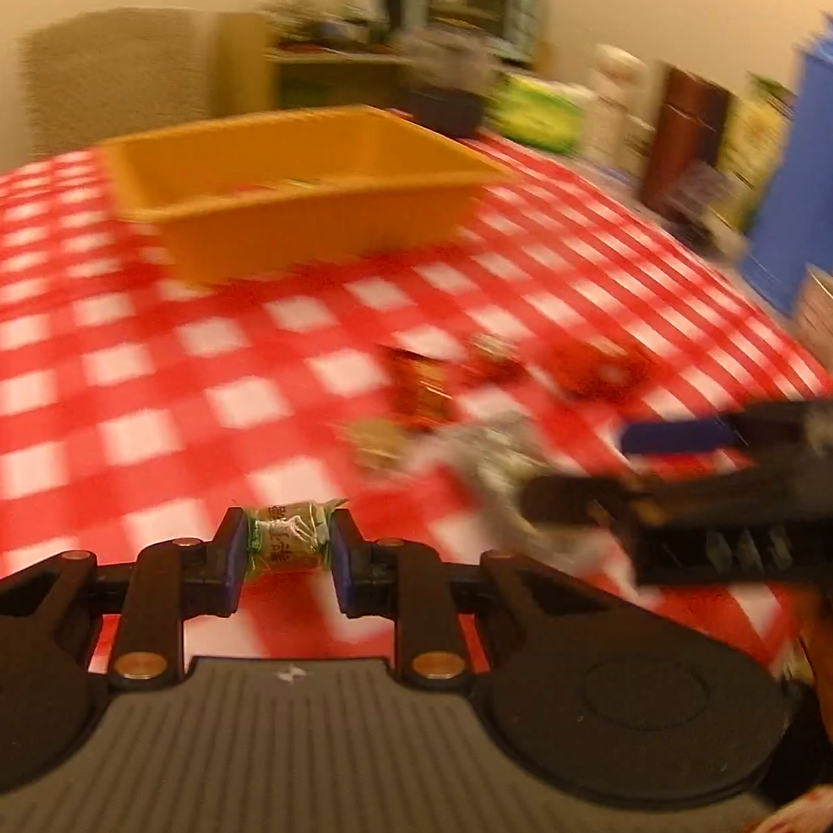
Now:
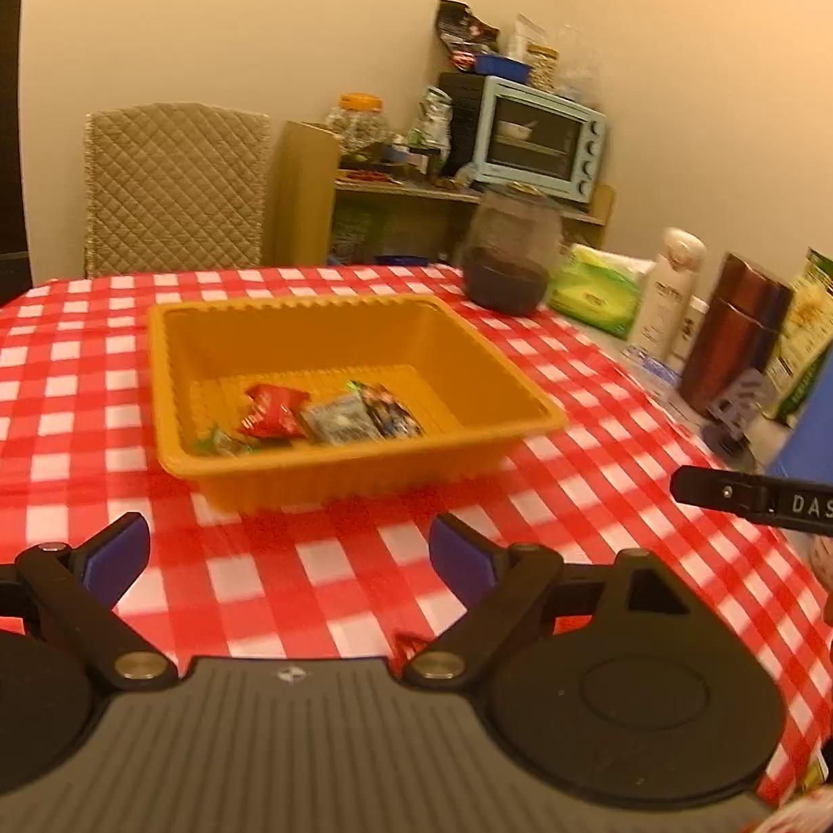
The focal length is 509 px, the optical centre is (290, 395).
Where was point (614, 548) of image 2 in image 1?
[591, 302]
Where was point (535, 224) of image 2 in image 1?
[470, 52]
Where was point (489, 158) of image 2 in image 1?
[427, 25]
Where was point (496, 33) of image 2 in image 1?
out of view
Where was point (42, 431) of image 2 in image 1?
[10, 269]
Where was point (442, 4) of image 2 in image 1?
out of view
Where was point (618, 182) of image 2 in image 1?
[558, 39]
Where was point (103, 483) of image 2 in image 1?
[74, 288]
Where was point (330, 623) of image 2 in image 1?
[314, 359]
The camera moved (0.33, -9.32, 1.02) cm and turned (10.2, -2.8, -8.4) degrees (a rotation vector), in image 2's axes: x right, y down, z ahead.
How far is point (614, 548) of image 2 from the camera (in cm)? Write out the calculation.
In image 1: (591, 302)
Lens distortion: too large to triangulate
Depth ≈ 30.9 cm
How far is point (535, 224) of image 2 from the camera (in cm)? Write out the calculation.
In image 1: (470, 52)
Lens distortion: too large to triangulate
Depth ≈ 56.9 cm
